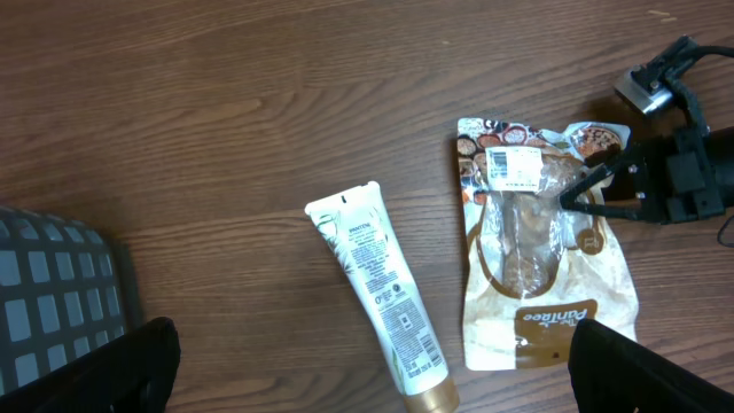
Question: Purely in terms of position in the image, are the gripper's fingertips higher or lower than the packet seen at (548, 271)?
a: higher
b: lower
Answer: b

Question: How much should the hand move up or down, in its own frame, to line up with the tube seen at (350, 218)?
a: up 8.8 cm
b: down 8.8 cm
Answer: b

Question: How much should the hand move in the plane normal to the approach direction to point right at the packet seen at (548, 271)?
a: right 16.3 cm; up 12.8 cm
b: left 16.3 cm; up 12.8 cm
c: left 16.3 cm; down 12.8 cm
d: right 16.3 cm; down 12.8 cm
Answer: d

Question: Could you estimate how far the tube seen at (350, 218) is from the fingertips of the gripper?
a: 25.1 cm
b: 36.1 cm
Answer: a

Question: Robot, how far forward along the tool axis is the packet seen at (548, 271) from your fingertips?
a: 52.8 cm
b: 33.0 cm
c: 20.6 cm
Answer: c

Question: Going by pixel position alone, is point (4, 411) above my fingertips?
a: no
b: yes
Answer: a

